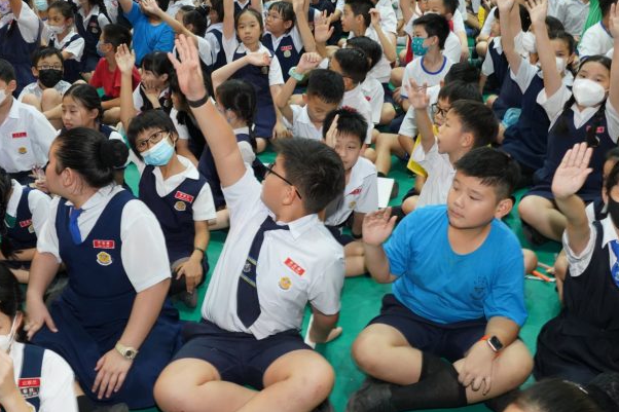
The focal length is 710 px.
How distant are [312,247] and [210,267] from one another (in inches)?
66.8

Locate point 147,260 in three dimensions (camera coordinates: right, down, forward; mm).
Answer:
(-673, 227, 2925)

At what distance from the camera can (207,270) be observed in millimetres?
4105

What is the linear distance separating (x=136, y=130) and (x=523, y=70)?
2834mm

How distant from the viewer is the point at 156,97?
4.71 metres

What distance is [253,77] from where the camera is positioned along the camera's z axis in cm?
585

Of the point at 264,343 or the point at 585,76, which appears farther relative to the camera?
the point at 585,76

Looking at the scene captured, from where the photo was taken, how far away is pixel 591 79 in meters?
4.26

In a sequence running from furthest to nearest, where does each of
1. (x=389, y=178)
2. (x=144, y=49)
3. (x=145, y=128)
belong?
(x=144, y=49)
(x=389, y=178)
(x=145, y=128)

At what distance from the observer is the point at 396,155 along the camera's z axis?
5749 millimetres

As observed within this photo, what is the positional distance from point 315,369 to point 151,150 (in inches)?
53.4

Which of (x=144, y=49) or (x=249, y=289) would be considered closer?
(x=249, y=289)

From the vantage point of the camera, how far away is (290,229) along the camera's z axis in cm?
276

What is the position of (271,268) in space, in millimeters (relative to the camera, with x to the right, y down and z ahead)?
(-149, 242, 2787)

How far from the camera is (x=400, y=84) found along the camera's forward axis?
6732 millimetres

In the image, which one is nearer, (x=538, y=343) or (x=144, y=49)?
(x=538, y=343)

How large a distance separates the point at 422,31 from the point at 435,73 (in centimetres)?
35

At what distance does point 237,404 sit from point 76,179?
3.62 ft

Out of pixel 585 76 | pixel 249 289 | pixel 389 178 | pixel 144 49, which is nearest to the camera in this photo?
pixel 249 289

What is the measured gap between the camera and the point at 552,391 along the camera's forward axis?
1.76m

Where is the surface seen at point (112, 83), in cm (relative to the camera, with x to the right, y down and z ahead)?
(-173, -108, 609)

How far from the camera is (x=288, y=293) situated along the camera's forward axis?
9.28 ft

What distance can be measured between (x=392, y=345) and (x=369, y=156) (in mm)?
2425
